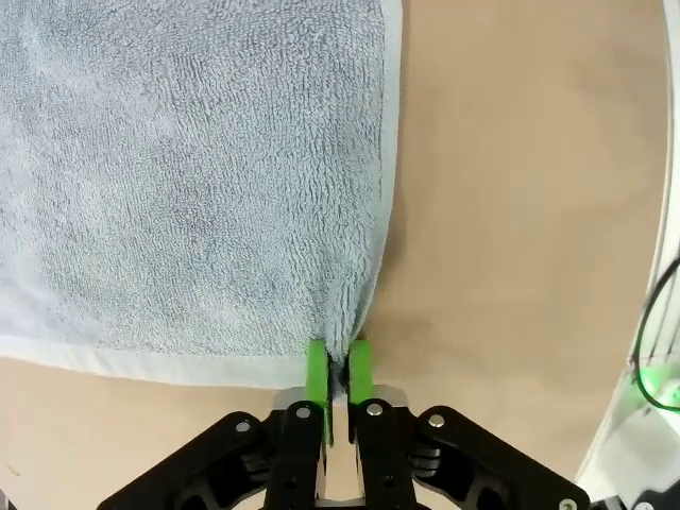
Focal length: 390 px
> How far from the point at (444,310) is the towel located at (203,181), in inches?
About 4.1 inches
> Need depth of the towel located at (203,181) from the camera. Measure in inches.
About 5.3 inches
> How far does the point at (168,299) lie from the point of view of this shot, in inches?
About 6.0 inches
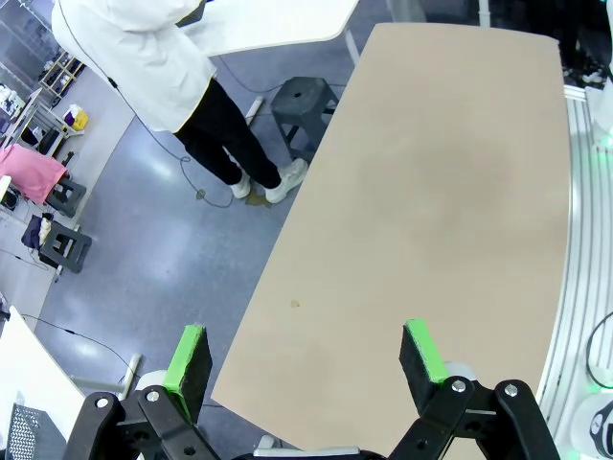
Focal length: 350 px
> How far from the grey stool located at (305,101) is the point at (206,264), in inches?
About 42.5 inches
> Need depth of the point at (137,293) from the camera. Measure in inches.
About 84.0 inches
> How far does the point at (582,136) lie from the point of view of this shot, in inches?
About 28.3 inches
